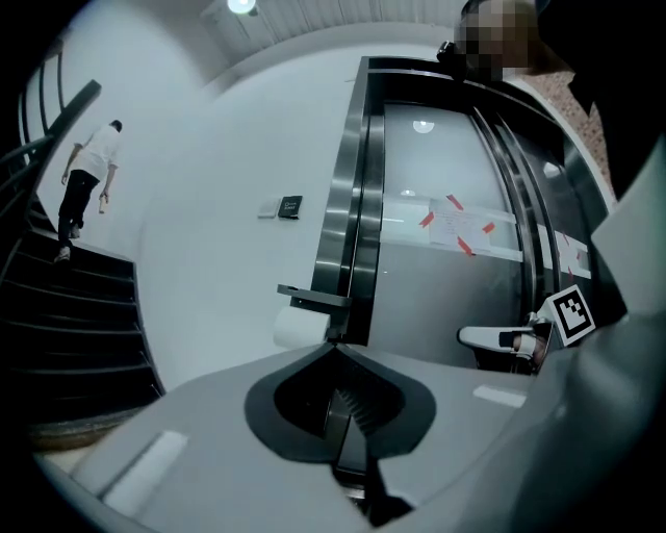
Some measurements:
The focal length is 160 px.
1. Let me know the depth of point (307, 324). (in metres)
0.296 m
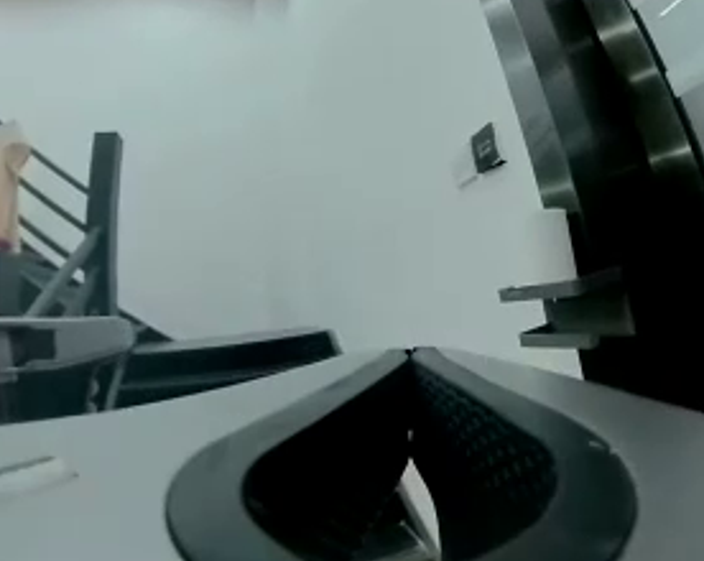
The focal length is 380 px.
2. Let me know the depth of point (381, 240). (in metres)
1.412 m
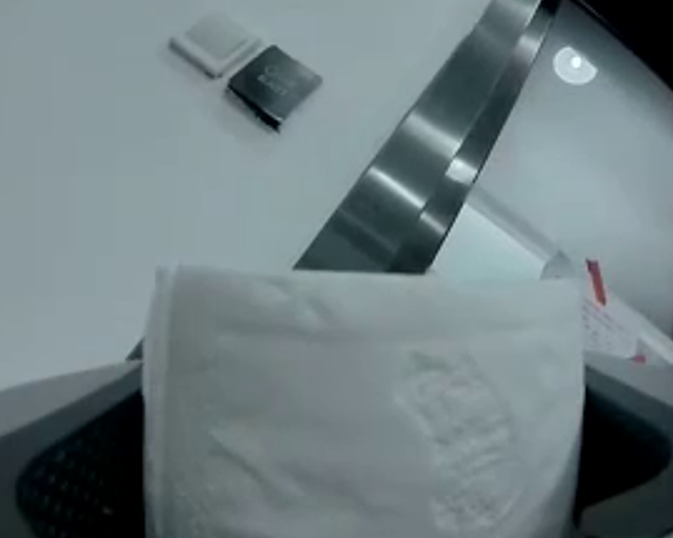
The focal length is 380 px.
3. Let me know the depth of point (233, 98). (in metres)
0.412 m
